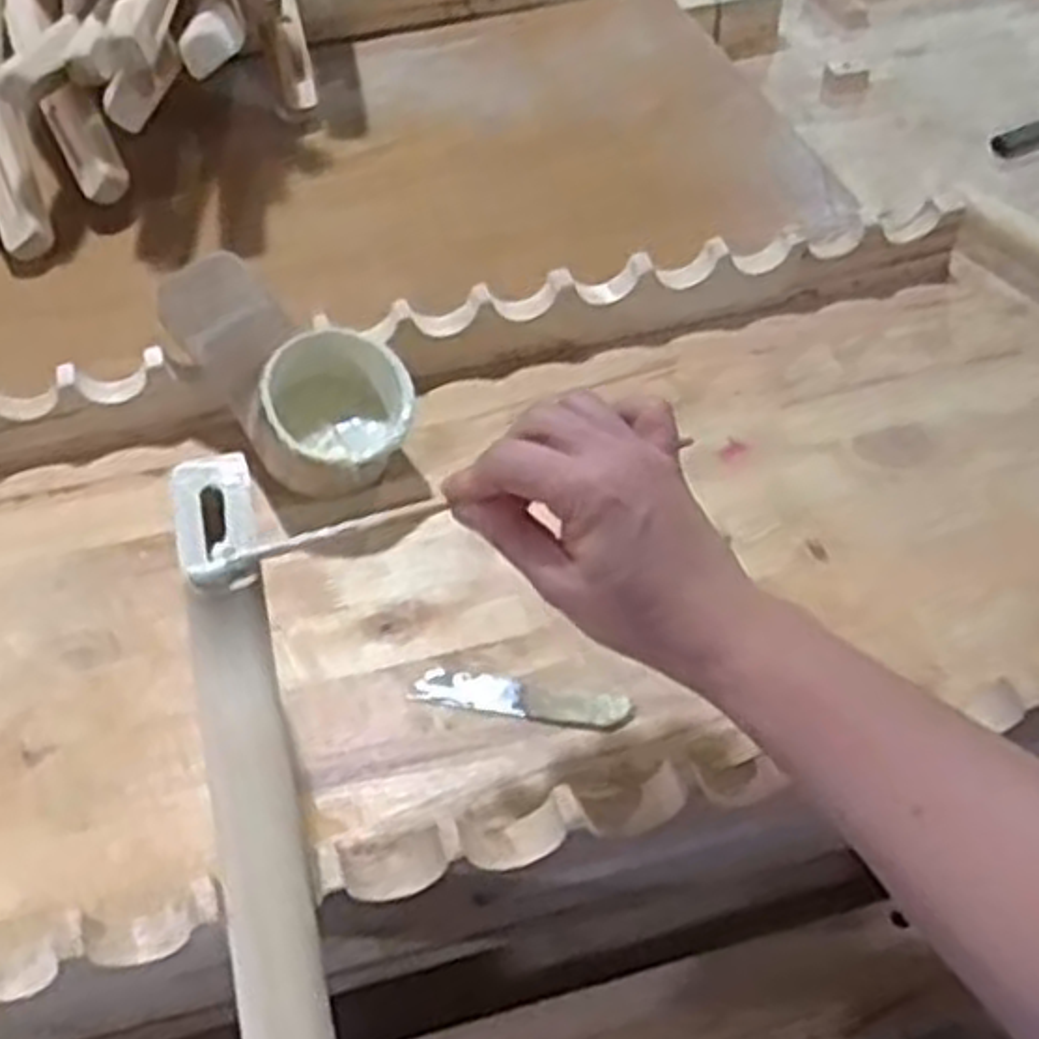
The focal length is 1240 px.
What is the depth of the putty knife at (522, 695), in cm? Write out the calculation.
Edges: (413, 682), (632, 718)
Physical span across the view ≈ 10.6 cm
Span in pixels = √((632 - 413)² + (718 - 682)²) = 222 px
Depth = focal length × physical span / span in pixels = 1240 × 10.6 / 222 = 59.2 cm
